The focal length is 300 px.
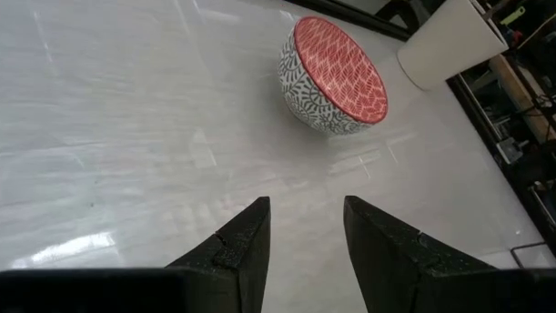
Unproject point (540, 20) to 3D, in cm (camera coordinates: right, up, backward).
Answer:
(242.5, 125.5, -268.2)

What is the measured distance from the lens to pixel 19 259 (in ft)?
0.436

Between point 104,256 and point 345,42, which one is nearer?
point 104,256

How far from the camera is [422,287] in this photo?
0.190 ft

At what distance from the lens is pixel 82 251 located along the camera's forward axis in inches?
5.82

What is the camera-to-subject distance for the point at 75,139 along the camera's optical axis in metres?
0.169

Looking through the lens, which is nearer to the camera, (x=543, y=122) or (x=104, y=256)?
(x=104, y=256)

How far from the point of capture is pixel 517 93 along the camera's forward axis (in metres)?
1.607

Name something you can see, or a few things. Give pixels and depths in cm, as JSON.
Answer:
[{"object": "pink-red bowl", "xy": [334, 75], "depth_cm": 33.0}]

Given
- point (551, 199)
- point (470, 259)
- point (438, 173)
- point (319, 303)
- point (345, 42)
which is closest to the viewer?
point (470, 259)

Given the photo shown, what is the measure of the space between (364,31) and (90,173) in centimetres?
49.2

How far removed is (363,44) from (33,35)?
44.0 centimetres

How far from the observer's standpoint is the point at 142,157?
0.188 metres

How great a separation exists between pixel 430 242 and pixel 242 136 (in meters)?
0.193

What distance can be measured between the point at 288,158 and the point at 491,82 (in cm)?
195.0

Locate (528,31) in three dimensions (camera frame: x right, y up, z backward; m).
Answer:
(2.369, 1.185, -2.750)

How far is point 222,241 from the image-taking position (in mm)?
70

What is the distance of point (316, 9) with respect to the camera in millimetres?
428
